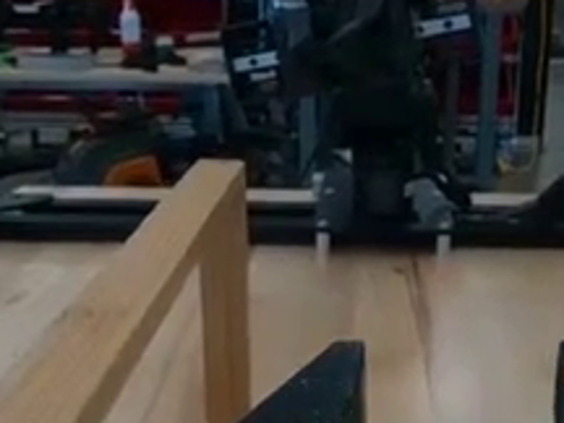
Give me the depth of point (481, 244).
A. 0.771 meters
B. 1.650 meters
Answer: A
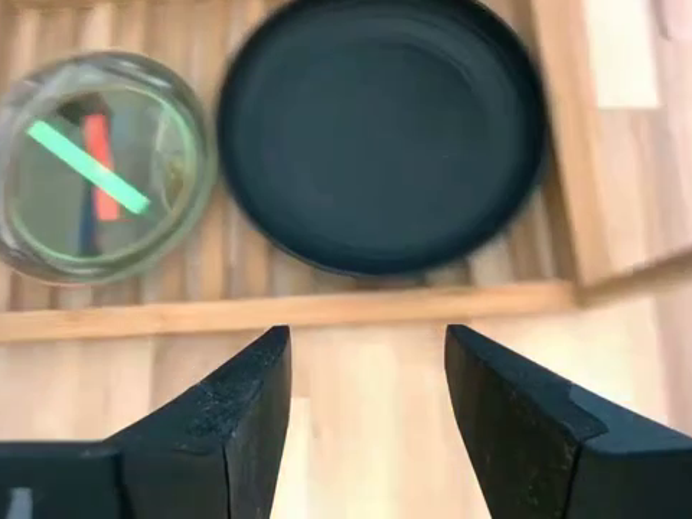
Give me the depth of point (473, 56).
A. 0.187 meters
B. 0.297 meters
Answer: B
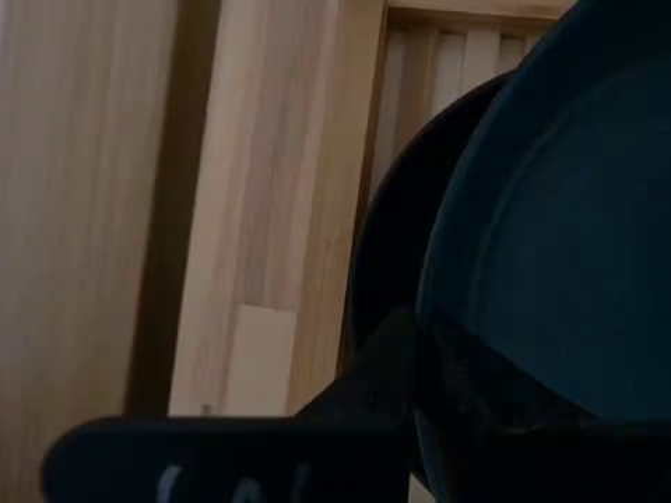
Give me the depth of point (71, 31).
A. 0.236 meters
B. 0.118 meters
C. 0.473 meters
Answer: A
